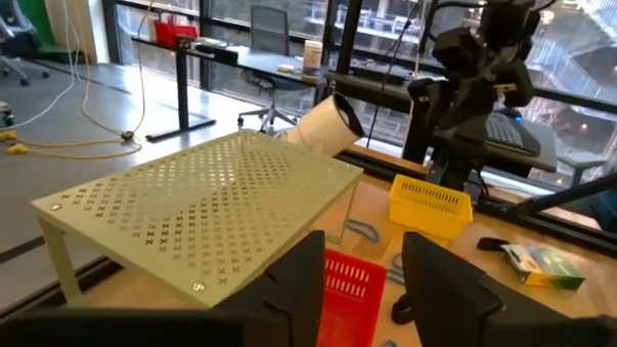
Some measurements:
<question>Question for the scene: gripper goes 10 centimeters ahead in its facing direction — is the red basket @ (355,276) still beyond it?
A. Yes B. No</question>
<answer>A</answer>
